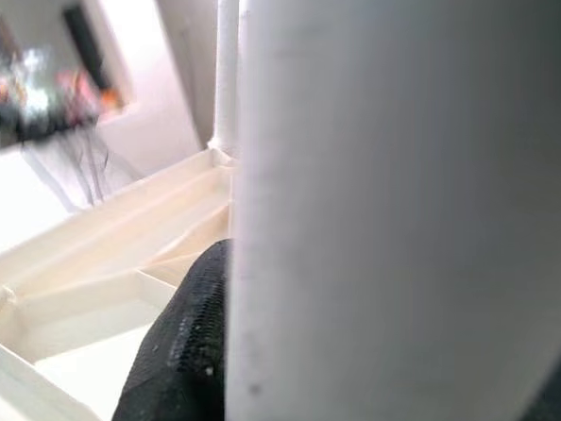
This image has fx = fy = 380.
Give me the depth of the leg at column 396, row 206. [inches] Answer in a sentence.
In camera coordinates, the leg at column 396, row 206 has a depth of 2.7 in.
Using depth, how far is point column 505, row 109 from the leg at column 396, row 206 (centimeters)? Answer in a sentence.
The actual distance between point column 505, row 109 and the leg at column 396, row 206 is close to 2.3 cm.
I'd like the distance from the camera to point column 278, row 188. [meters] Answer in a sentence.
Along the camera's viewing axis, point column 278, row 188 is 0.073 m out.
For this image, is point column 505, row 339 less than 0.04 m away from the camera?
No.
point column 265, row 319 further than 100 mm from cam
No.
